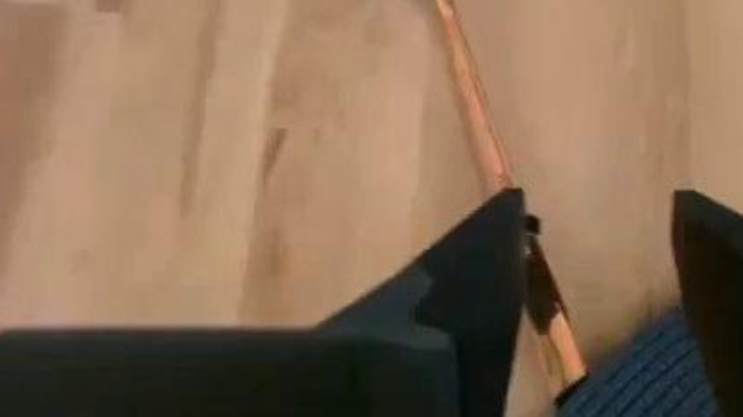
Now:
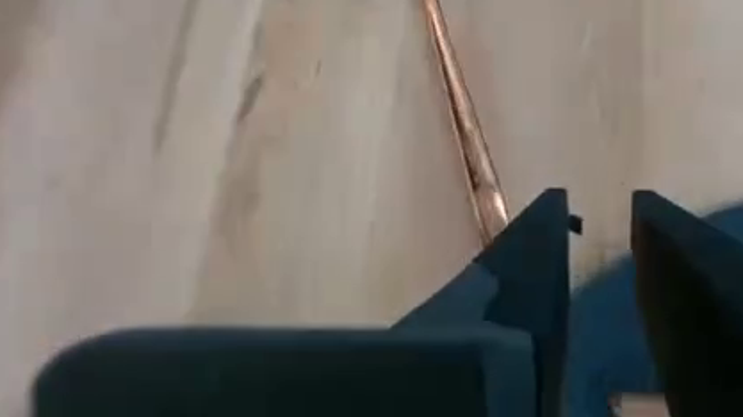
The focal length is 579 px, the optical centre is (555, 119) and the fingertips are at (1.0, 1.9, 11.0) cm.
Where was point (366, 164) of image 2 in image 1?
[396, 214]
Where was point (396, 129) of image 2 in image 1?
[425, 173]
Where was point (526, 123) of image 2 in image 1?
[561, 153]
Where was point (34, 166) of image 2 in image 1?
[62, 245]
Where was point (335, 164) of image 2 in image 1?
[365, 217]
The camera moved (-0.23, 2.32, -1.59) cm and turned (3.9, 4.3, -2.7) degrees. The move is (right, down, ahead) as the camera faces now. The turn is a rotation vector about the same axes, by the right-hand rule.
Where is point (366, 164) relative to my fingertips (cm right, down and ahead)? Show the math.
In image 1: (396, 214)
Lens distortion: small
With the camera's turn undone = (396, 214) rotated by (-3.9, -4.3, 2.7) degrees = (340, 249)
Parallax in y = 249 - 164 = 85 px
Pixels from centre = 249 - 119 = 130 px
Depth = (focal length · move down - pixels from centre · move ahead) / parallax = (579 · 2.32 - 130 · (-1.59)) / 85 = (1343.28 - (-206.7)) / 85 = 1549.98 / 85 = 18.2 cm
Right of the camera = (x - centre x) · depth / focal length = (366 - 555) · 18.2 / 579 = -5.9 cm
Down from the camera = (y - centre y) · depth / focal length = (164 - 119) · 18.2 / 579 = 1.4 cm
From the fingertips = (right, down, depth) - fingertips = (-5.9, 1.4, 18.2) - (1.0, 1.9, 11.0) = (-6.9, -0.5, 7.2) cm
Between the fingers? no
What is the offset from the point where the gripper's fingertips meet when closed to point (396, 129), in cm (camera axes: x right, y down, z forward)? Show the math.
In image 1: (425, 173)
Lens distortion: small
With the camera's turn undone = (425, 173) rotated by (-3.9, -4.3, 2.7) degrees = (374, 207)
Parallax in y = 207 - 129 = 78 px
Pixels from centre = 207 - 119 = 88 px
Depth = (focal length · move down - pixels from centre · move ahead) / parallax = (579 · 2.32 - 88 · (-1.59)) / 78 = (1343.28 - (-139.92)) / 78 = 1483.2 / 78 = 19.0 cm
Right of the camera = (x - centre x) · depth / focal length = (396 - 555) · 19.0 / 579 = -5.2 cm
Down from the camera = (y - centre y) · depth / focal length = (129 - 119) · 19.0 / 579 = 0.3 cm
From the fingertips = (right, down, depth) - fingertips = (-5.2, 0.3, 19.0) - (1.0, 1.9, 11.0) = (-6.2, -1.6, 8.0) cm
Between the fingers? no
